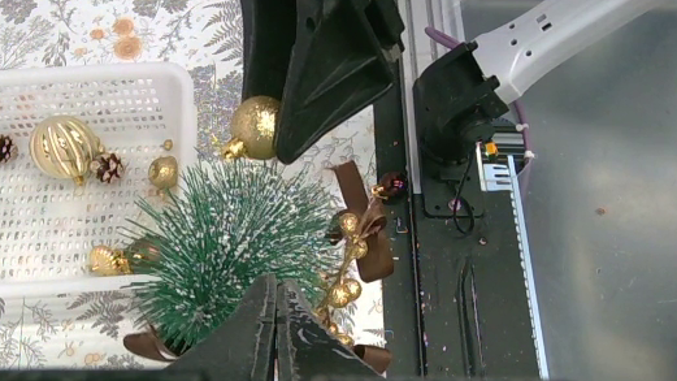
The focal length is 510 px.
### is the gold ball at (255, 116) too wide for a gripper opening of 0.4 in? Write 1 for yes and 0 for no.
1

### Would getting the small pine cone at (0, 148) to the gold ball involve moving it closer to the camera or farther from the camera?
closer

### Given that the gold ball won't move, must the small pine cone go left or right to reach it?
right

